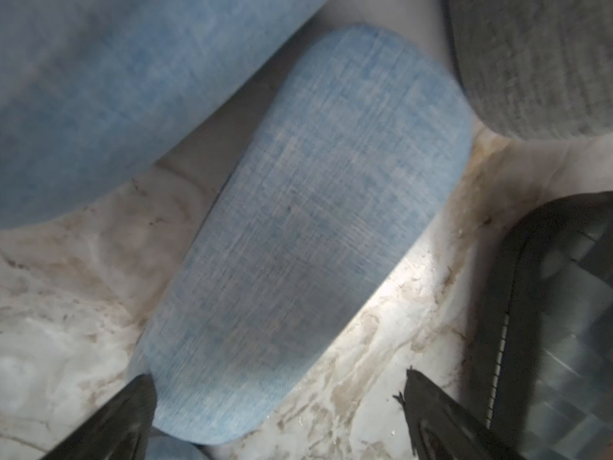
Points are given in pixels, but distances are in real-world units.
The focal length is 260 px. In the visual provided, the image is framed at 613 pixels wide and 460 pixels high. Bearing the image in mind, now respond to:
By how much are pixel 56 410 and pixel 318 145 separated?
174 mm

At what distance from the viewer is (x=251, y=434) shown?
0.139 m

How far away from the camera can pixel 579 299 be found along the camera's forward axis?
100 millimetres

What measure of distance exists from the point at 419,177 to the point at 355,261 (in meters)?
0.030

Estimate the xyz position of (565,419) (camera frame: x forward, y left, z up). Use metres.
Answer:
(0.114, -0.104, -0.072)

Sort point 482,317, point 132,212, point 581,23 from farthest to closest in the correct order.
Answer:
point 482,317 > point 132,212 > point 581,23

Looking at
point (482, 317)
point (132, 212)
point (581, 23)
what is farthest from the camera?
point (482, 317)

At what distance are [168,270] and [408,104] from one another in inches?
4.16

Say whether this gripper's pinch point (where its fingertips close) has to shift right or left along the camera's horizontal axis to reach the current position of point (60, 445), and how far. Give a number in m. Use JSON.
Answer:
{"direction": "left", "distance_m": 0.051}

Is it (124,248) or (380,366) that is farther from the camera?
(380,366)

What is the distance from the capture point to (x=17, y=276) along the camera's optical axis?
9.5cm

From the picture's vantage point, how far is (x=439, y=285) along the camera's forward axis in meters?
0.133

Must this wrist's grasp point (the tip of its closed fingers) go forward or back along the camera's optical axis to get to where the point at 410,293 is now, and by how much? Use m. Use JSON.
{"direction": "forward", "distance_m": 0.037}

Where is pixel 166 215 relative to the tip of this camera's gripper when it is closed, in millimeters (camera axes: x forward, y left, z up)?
(7, 47, 58)

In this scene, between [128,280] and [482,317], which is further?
[482,317]

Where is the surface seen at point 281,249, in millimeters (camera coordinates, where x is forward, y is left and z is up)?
(79, 8, -6)

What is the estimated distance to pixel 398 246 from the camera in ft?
0.278

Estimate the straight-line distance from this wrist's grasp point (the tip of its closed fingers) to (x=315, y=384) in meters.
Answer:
0.052

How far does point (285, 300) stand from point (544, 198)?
0.127m

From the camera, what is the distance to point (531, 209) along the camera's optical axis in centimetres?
12.9

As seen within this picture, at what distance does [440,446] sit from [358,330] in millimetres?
57

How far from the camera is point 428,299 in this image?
134mm

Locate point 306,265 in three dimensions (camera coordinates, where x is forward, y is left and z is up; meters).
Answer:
(0.081, 0.000, -0.010)

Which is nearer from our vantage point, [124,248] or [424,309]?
[124,248]

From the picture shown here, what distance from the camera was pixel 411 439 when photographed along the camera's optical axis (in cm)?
9.0

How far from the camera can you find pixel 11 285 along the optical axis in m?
0.096

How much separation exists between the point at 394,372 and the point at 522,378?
0.173 ft
